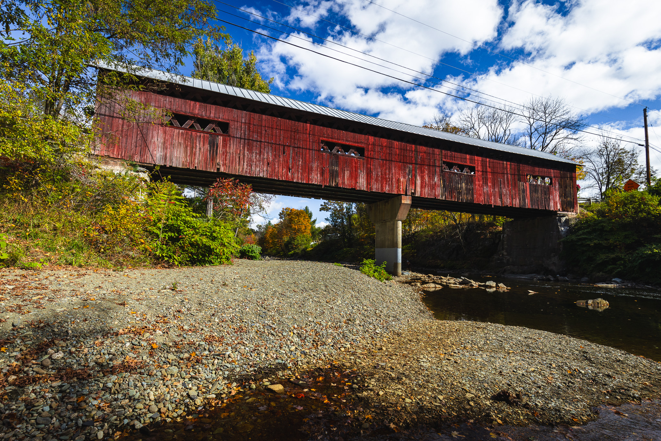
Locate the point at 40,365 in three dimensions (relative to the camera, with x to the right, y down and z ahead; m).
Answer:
(-3.26, 1.63, 3.20)

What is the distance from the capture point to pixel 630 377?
14.6 feet

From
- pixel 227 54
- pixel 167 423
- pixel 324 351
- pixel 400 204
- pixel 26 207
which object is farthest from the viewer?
pixel 227 54

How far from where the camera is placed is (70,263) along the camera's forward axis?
23.4 ft

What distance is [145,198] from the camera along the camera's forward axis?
916 cm

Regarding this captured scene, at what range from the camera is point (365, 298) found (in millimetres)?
8211

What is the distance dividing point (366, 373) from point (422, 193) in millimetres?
13893

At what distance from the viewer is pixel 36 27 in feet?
22.1

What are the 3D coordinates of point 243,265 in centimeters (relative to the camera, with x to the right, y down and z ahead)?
(-341, 175, 1123)

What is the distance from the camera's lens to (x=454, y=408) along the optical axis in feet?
11.0

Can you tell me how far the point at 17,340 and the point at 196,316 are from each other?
84.8 inches

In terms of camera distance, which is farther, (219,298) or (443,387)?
(219,298)

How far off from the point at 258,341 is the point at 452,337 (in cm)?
395

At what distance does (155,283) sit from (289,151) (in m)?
9.19

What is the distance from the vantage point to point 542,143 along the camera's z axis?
3122 cm

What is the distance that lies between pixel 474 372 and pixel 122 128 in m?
13.8

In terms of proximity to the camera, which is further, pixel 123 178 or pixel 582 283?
pixel 582 283

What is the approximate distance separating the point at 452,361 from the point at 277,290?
165 inches

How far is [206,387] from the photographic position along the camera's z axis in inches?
136

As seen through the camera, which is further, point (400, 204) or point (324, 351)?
point (400, 204)

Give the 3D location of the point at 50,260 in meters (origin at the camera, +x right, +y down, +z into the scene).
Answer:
(-6.70, 0.95, 6.82)

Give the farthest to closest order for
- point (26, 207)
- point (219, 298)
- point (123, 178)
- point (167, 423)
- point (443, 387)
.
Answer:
point (123, 178)
point (26, 207)
point (219, 298)
point (443, 387)
point (167, 423)

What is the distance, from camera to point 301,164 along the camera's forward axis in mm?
14148
